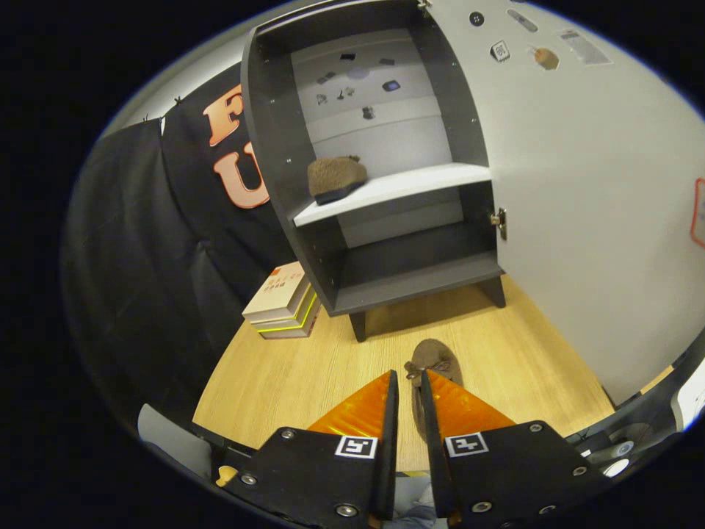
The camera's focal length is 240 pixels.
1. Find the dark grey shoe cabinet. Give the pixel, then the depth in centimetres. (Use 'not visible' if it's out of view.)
[281, 147], 36.7 centimetres
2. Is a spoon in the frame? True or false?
false
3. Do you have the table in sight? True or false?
true
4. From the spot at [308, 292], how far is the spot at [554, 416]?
Somewhere around 60.2 centimetres.
